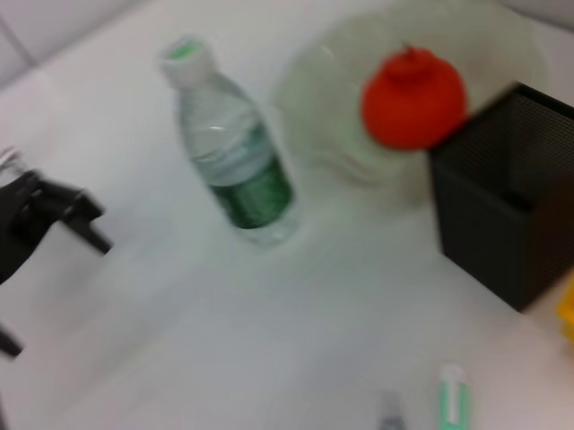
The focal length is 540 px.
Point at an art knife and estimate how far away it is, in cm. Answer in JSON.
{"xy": [452, 394], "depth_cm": 33.4}
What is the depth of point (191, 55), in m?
0.324
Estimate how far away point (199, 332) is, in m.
0.414
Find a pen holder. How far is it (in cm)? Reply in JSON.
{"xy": [507, 206], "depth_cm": 27.9}
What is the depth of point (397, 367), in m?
0.353
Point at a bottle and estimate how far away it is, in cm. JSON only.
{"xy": [232, 157], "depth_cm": 36.9}
